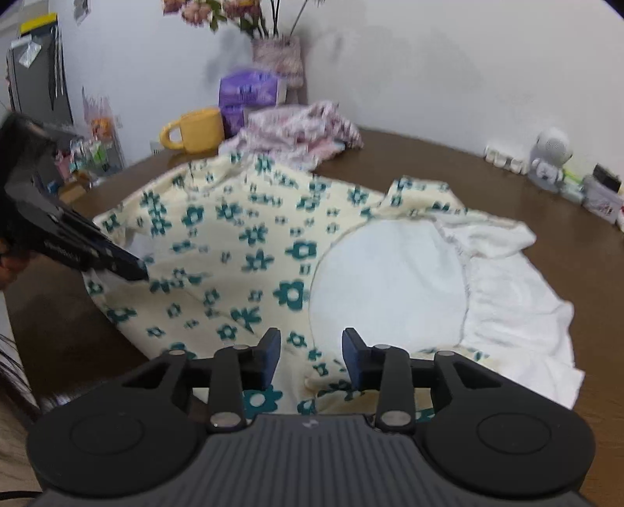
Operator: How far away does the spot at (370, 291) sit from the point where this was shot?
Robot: 9.8 inches.
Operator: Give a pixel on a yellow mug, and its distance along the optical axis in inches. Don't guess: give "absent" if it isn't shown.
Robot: (194, 130), 20.7 inches
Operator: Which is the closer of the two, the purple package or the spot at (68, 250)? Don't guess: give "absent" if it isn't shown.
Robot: The spot at (68, 250).
